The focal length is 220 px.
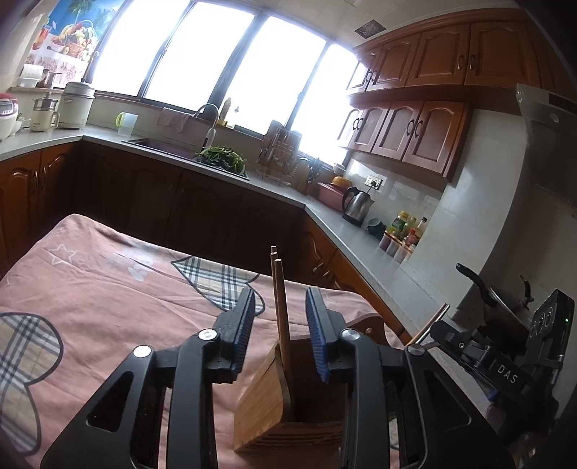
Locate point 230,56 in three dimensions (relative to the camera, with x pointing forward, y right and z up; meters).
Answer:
(1.384, -0.398, 1.507)

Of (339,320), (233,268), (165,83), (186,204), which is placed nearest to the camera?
(339,320)

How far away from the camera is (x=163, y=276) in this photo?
0.355 meters

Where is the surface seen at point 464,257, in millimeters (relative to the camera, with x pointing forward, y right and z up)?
(619, 707, -77)

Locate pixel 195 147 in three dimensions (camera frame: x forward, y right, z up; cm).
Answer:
(147.6, -60.4, 66.0)

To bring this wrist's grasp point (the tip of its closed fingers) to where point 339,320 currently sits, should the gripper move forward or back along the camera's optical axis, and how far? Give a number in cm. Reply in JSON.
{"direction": "back", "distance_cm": 3.9}

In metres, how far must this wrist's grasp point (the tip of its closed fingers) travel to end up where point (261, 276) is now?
0.374

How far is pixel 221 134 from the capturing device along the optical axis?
1.494m

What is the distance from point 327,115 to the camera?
5.908 feet

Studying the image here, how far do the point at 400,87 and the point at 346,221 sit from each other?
920 millimetres

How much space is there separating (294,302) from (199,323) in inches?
8.65

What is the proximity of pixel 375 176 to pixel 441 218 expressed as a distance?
0.902 meters

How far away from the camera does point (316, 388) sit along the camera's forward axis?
16.9cm

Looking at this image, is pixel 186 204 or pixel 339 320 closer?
pixel 339 320

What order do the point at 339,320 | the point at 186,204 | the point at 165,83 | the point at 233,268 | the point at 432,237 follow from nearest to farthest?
the point at 339,320 → the point at 233,268 → the point at 432,237 → the point at 186,204 → the point at 165,83

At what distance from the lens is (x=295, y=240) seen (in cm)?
125.4

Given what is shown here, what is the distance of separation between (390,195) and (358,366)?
1559 millimetres

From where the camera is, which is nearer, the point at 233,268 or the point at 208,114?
the point at 233,268

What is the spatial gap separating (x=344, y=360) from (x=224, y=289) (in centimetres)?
35.9

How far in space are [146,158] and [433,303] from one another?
1.473 metres

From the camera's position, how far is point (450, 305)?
0.616 meters

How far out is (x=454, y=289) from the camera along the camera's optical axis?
0.625 metres

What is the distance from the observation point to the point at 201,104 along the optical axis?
1.541 metres

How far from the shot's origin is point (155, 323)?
10.32 inches

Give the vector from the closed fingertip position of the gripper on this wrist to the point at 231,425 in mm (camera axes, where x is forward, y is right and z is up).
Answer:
(51, -52, -179)

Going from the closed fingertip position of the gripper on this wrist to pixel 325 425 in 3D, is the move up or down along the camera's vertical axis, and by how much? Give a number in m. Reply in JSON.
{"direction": "down", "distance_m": 0.111}

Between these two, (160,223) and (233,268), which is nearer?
(233,268)
